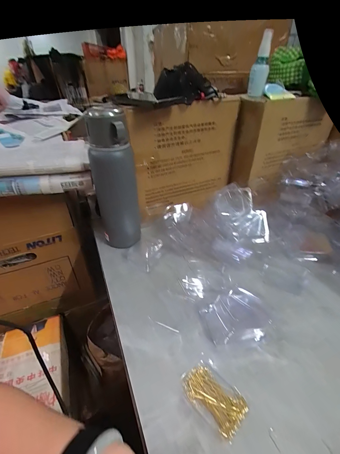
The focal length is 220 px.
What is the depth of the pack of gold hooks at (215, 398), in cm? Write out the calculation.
Opposite edges: (187, 372), (239, 428)
Actual size ≈ 9.3 cm
Apparent size = sqrt((239 - 187)^2 + (428 - 372)^2) = 76 px
Distance = focal length * actual size / apparent size = 220 * 9.3 / 76 = 26.9 cm
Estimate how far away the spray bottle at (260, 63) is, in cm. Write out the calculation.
Opposite edges: (271, 28), (253, 97)
Actual size ≈ 15.9 cm
Apparent size = sqrt((271 - 253)^2 + (97 - 28)^2) = 71 px
Distance = focal length * actual size / apparent size = 220 * 15.9 / 71 = 49.3 cm
